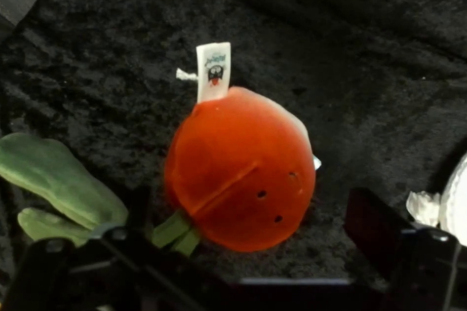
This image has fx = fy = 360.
Prompt: Edge to edge, how wide is the orange plush toy, in cm?
Response: The orange plush toy: about 7 cm.

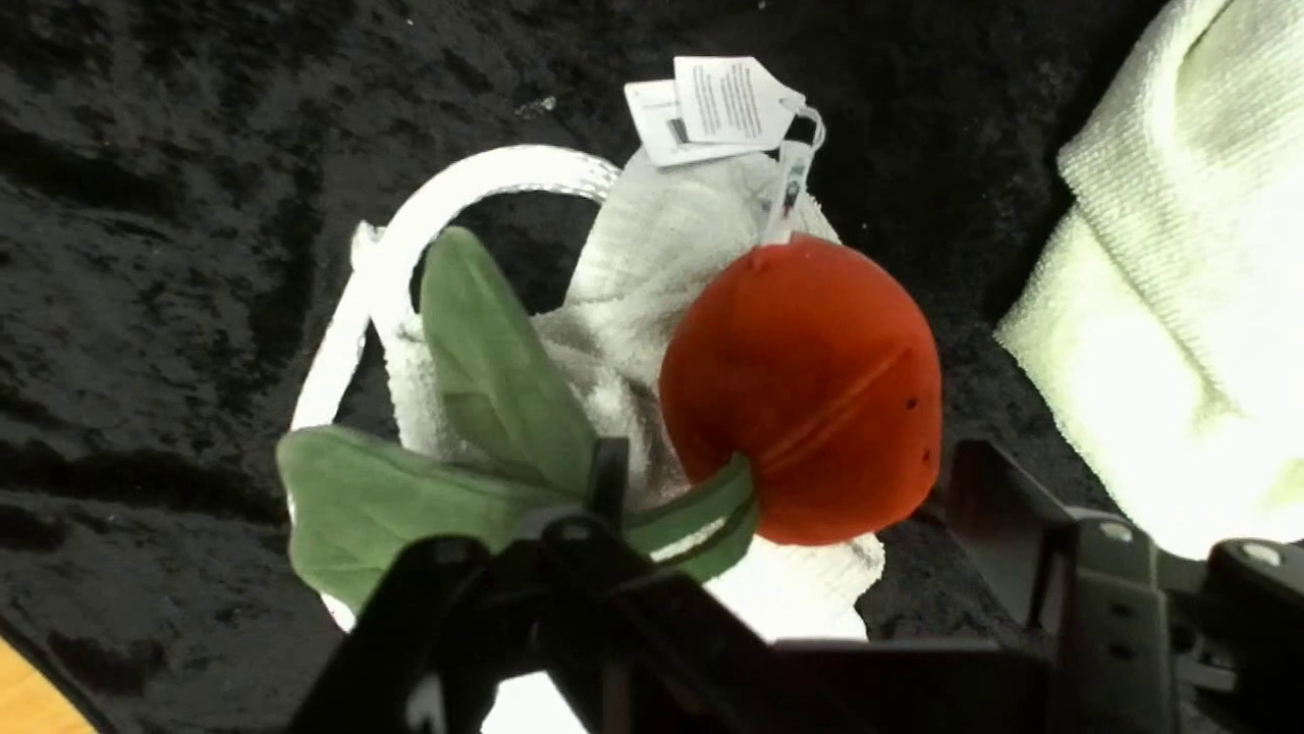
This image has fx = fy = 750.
Prompt: Edge to edge, how wide is the plush toy, in cm?
Response: The plush toy: about 8 cm.

